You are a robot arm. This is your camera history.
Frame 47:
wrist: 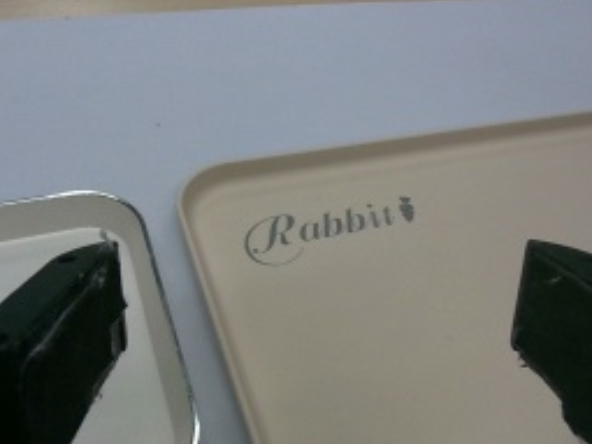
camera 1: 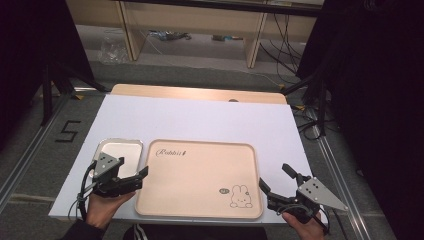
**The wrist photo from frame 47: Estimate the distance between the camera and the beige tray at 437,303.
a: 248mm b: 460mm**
a

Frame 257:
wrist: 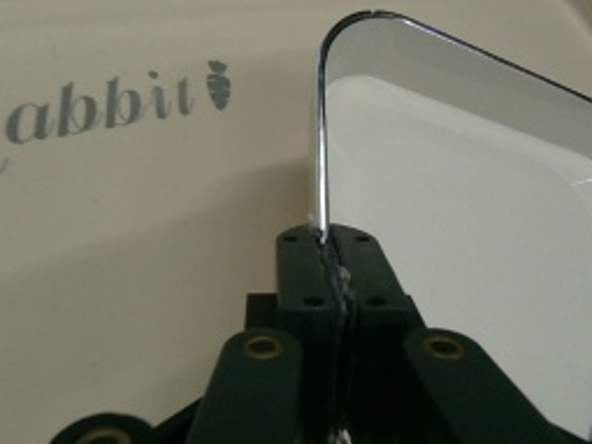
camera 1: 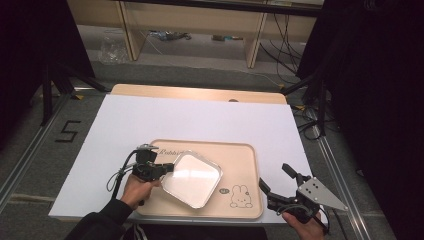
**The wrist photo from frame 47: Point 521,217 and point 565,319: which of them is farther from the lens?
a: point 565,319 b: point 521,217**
b

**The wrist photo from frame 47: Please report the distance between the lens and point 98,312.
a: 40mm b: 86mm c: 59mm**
b

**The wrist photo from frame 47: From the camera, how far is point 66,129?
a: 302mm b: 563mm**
a

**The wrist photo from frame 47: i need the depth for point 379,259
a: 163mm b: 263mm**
b

